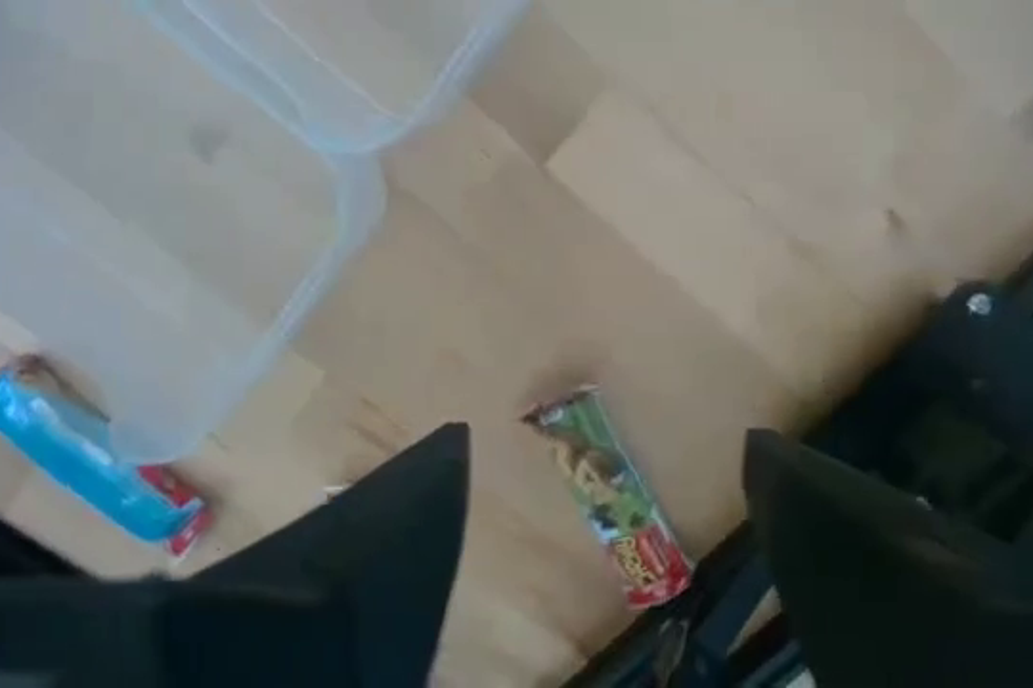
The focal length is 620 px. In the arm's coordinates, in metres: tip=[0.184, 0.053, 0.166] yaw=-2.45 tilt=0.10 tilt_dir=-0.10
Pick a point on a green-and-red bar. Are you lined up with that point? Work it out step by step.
Green-and-red bar: at (611, 492)
Where the gripper would land: (604, 273)
Error right in the picture ≈ 0.006 m
Error up in the picture ≈ -0.105 m
Picture right, in the arm's axes = (cos(yaw), sin(yaw)) = (cos(-2.45), sin(-2.45)) = (-0.770, -0.638)
Picture up, in the arm's axes = (-sin(yaw), cos(yaw)) = (0.638, -0.770)
Move = error right × picture right + error up × picture up = 0.006 × (-0.770, -0.638) + (-0.105) × (0.638, -0.770) = (-0.072, 0.077) m
Goal = tip + move = (0.184, 0.053) + (-0.072, 0.077) = (0.112, 0.130) m
Distance to move = √((-0.072)² + 0.077²) = 0.105 m
Lined up (within 0.02 m)? 0.105 ≥ 0.02, so no
